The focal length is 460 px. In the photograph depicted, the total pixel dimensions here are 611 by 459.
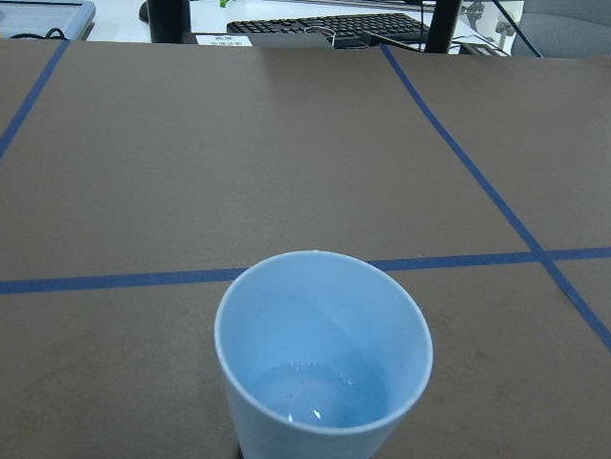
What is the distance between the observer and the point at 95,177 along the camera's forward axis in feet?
1.159

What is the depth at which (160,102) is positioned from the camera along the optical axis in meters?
0.455

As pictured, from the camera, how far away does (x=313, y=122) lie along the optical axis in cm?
45.6

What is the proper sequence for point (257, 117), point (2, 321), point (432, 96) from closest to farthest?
point (2, 321)
point (257, 117)
point (432, 96)

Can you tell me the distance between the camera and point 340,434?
0.134 meters

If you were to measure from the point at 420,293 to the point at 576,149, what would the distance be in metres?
0.292

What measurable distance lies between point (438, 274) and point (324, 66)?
13.73 inches

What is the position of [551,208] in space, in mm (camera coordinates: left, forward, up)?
(-204, 385, 17)

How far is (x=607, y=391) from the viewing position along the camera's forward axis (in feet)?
0.839

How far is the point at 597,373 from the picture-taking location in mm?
264

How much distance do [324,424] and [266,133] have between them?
0.930 feet

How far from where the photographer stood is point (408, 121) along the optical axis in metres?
0.479

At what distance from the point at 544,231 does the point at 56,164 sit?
384 mm

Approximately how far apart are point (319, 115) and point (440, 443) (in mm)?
332

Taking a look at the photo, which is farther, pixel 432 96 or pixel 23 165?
pixel 432 96

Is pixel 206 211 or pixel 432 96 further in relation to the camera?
pixel 432 96

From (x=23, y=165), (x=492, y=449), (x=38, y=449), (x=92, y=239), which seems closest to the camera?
(x=38, y=449)

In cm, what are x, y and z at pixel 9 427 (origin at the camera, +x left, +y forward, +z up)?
(13.4, 20.7, -8.9)

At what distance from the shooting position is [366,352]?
204 mm

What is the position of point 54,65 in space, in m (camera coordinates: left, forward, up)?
(0.270, 0.493, 0.176)

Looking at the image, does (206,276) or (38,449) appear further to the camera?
(206,276)

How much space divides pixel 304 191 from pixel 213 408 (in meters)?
0.190

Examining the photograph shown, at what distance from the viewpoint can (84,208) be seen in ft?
1.066
